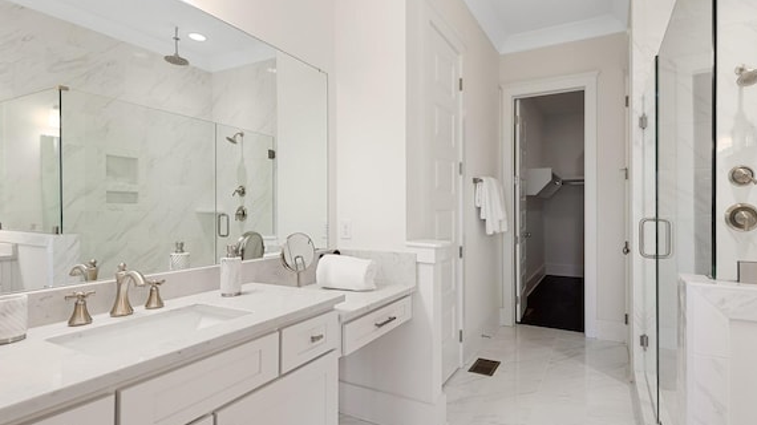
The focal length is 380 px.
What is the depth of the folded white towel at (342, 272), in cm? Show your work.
Endpoints: (316, 270), (376, 275)
Physical size ≈ 29.7 cm
Size in pixels = √((376 - 316)² + (275 - 270)²) = 60 px
Depth = focal length · physical size / size in pixels = 380 · 29.7 / 60 = 188.1 cm
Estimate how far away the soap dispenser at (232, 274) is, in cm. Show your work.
Endpoints: (231, 245), (230, 296)
Physical size ≈ 19.1 cm
Size in pixels = √((231 - 230)² + (296 - 245)²) = 51 px
Depth = focal length · physical size / size in pixels = 380 · 19.1 / 51 = 142.3 cm
